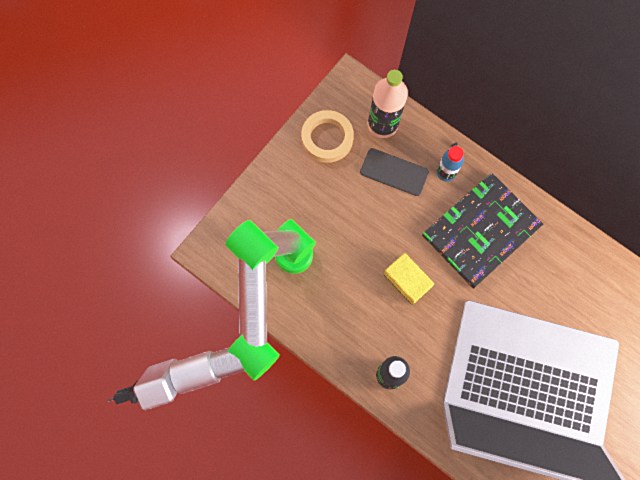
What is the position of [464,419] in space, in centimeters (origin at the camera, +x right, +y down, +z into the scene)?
(27.6, 34.3, 140.8)

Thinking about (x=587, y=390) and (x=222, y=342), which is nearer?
(x=587, y=390)

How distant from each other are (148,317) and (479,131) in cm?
124.1

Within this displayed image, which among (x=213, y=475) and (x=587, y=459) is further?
(x=213, y=475)

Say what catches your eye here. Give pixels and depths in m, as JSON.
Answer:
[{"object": "bottle", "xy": [450, 164], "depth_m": 1.539}, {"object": "laptop", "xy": [531, 394], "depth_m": 1.484}]

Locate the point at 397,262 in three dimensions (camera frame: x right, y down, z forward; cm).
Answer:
(16.1, 4.7, 152.7)

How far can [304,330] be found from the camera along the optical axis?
4.988 feet

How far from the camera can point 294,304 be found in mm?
1535

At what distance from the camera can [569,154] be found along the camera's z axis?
6.865 ft

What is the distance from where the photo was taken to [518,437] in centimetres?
138.9

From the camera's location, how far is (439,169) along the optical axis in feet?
5.224

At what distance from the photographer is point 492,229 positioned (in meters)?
1.570

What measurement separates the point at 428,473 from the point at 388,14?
1674 millimetres

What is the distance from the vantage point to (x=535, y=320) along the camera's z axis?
5.009ft

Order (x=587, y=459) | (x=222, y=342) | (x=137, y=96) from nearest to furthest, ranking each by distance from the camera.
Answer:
(x=587, y=459) → (x=222, y=342) → (x=137, y=96)

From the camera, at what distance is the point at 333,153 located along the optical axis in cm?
160.5

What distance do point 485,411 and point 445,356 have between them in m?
0.133

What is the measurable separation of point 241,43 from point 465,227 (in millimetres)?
1515
